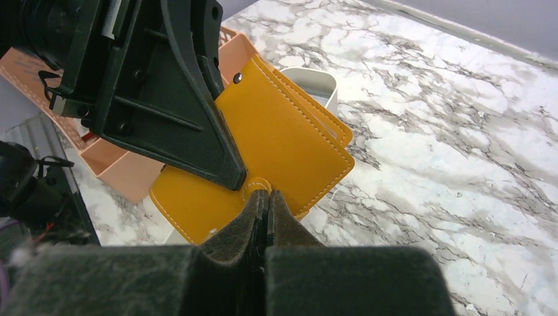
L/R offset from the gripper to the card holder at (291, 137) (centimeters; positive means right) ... 1.1
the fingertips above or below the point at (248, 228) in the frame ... above
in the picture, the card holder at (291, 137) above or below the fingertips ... above
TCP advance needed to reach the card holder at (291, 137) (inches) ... 0.9
